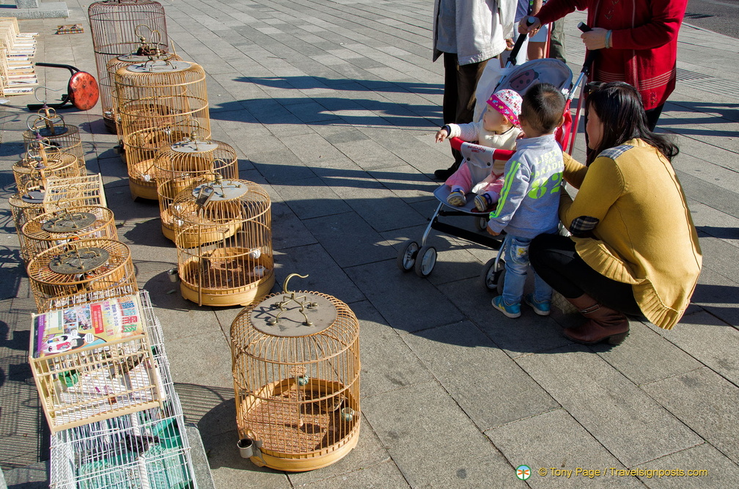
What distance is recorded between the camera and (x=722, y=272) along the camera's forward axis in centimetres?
485

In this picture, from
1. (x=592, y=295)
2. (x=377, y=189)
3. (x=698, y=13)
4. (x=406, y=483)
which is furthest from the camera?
(x=698, y=13)

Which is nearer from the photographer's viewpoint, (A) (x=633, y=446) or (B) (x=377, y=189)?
(A) (x=633, y=446)

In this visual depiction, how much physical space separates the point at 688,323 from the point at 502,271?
1.35 m

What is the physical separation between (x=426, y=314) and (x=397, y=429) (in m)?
1.13

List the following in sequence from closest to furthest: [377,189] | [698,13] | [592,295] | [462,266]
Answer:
[592,295], [462,266], [377,189], [698,13]

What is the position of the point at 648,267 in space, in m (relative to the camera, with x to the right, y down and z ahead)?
(1.65, 0.13, 3.54)

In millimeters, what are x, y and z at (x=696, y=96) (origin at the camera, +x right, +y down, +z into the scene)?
(5121, -2317, 9344)

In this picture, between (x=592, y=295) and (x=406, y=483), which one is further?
(x=592, y=295)

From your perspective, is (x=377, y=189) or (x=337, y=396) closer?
(x=337, y=396)

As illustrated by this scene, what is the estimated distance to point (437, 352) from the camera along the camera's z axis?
4.00 meters

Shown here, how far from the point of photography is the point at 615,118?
363 cm

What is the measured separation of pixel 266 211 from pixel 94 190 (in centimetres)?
139

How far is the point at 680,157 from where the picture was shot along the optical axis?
714 cm

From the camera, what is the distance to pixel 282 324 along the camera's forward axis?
2.93 metres

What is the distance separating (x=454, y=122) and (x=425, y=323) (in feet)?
10.1

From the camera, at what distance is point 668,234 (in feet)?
11.6

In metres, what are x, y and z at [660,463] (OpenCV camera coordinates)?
(1.55, 1.17, 3.18)

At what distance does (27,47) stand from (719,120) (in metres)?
12.1

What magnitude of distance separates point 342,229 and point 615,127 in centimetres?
263

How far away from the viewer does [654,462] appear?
126 inches

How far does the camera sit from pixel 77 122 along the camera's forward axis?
816 cm

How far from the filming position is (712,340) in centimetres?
411
